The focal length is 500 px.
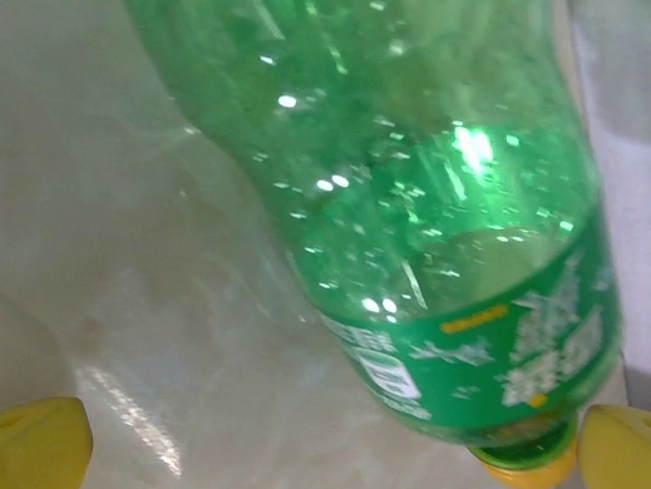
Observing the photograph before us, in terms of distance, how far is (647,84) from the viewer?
0.493 feet

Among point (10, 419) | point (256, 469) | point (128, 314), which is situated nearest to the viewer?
point (10, 419)

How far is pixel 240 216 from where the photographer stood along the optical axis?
112mm

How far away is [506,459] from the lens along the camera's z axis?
0.416 feet

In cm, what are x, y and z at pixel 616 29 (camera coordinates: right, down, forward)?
(8.8, -6.5, 14.7)

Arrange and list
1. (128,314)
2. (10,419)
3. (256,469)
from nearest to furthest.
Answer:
1. (10,419)
2. (128,314)
3. (256,469)

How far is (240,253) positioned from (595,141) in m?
0.138

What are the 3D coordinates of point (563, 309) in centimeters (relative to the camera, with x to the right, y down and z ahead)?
(4.0, 1.1, 8.1)

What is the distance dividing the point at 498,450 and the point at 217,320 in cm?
7.9

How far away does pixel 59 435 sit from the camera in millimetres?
85

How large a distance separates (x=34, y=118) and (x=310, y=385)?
91mm

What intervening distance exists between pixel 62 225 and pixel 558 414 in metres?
0.101

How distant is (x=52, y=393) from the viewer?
10.0 centimetres

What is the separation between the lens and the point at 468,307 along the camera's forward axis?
7.7cm

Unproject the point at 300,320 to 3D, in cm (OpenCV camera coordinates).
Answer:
(-0.6, 2.0, 12.9)

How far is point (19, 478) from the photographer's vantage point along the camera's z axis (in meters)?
0.074

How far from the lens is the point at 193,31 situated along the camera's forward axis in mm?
96

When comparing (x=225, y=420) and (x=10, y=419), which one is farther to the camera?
(x=225, y=420)

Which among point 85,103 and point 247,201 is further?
point 247,201

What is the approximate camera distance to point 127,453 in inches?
4.40

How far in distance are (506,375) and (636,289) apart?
157 millimetres

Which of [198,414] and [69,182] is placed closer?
[69,182]

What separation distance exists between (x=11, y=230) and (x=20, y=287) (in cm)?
1.1
